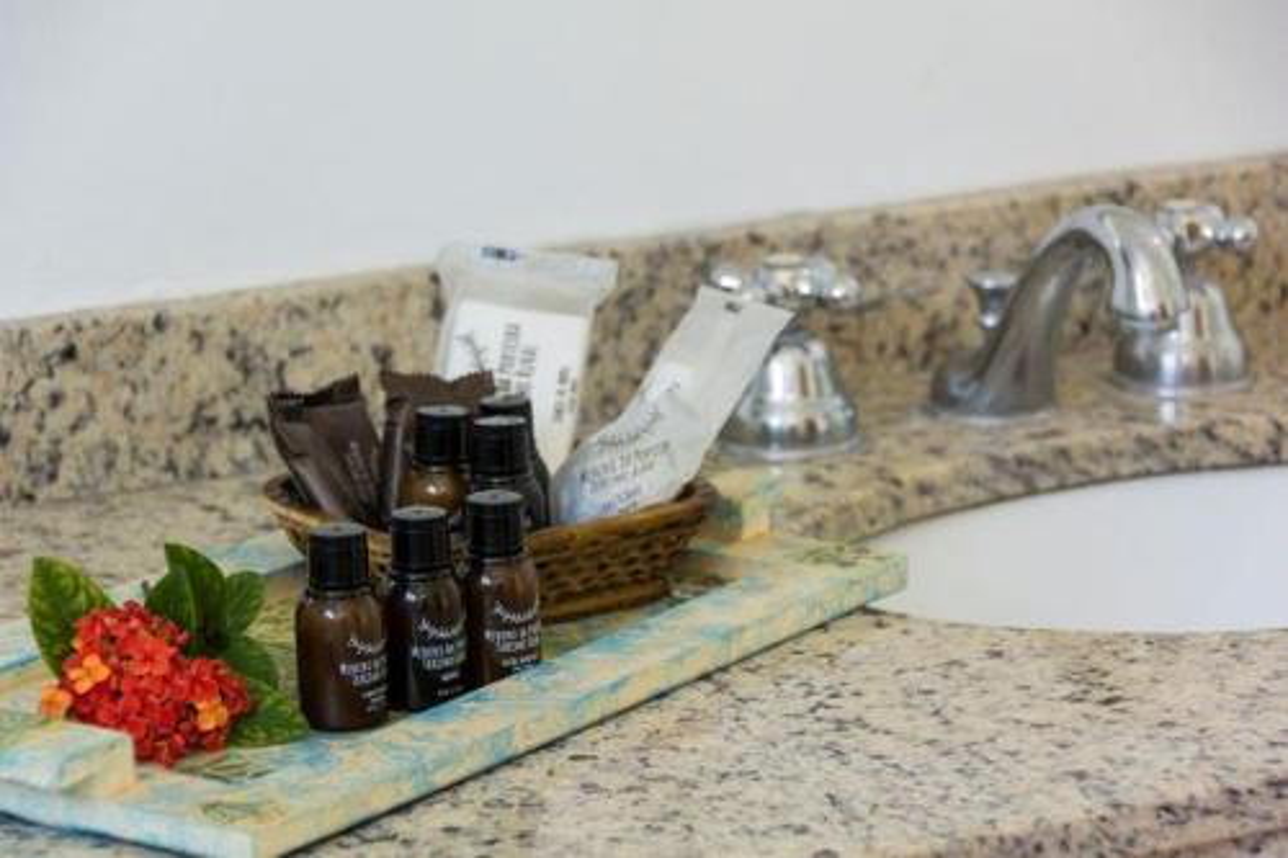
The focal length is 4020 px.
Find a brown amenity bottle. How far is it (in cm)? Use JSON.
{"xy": [341, 635], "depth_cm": 133.4}
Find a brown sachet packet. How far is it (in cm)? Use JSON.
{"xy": [405, 418], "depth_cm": 145.9}
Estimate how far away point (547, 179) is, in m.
1.725
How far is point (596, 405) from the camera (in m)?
1.736
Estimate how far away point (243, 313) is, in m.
1.636
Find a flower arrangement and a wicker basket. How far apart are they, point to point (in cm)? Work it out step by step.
Flower arrangement: pixel (161, 658), depth ≈ 131.9 cm
Wicker basket: pixel (562, 552), depth ≈ 144.3 cm
Difference in the image plane ≈ 13.3 cm
Depth difference = 144.3 − 131.9 = 12.4 cm
Distance = √(difference in the image plane² + depth difference²) = √(13.3² + 12.4²) = 18.2 cm
